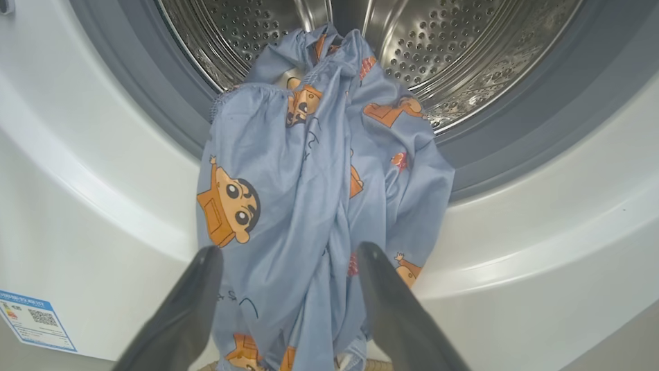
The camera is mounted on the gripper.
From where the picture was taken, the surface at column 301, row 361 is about 22.6 centimetres away.
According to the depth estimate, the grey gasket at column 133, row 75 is 19.7 centimetres from the camera.
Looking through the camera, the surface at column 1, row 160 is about 20.6 centimetres away.
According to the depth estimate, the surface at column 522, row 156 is 22.7 centimetres from the camera.
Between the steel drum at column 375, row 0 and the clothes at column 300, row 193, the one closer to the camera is the clothes.
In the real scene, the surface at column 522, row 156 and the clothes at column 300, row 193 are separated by 14.3 centimetres, point to point.
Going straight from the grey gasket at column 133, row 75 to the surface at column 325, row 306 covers 19.1 centimetres.
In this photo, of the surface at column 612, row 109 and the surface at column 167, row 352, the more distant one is the surface at column 612, row 109.
